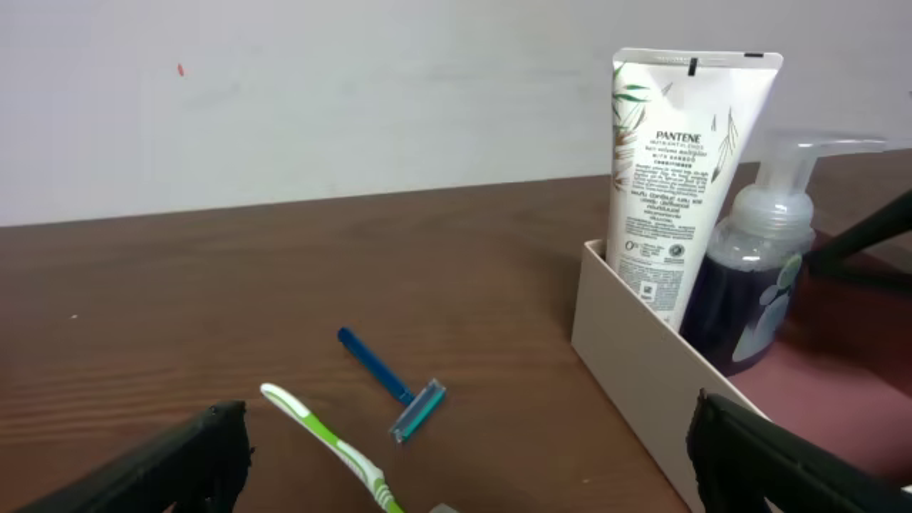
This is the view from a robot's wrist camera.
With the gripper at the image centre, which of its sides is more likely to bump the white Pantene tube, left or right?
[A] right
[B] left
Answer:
[A]
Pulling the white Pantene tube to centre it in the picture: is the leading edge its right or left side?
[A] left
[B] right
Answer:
[A]
